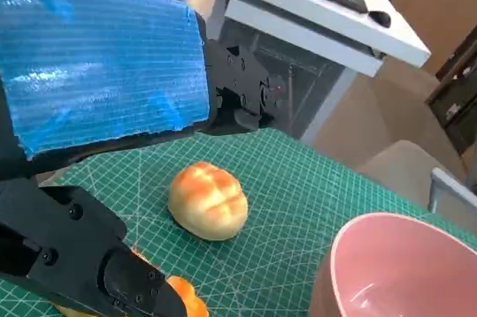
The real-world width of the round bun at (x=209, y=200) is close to 7.9 centimeters.
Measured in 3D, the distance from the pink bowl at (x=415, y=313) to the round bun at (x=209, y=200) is 22.3 centimeters.
